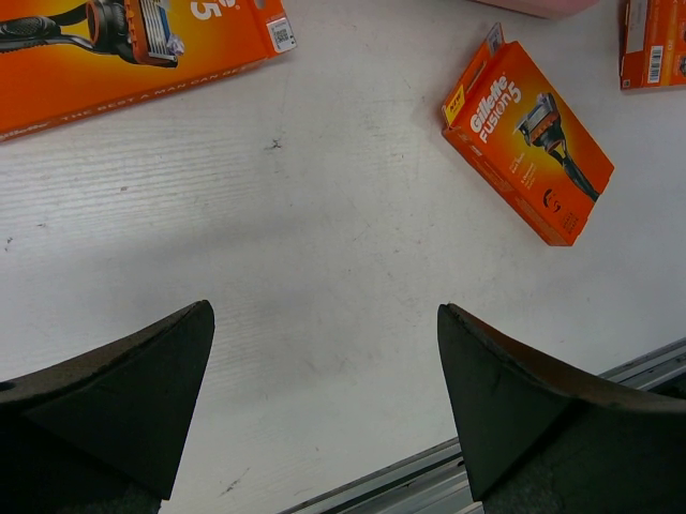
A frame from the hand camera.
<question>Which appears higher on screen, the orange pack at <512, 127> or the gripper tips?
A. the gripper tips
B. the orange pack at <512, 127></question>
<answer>B</answer>
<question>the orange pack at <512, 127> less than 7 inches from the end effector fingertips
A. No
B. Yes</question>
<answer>A</answer>
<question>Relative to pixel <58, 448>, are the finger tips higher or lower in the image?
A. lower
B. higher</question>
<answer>B</answer>
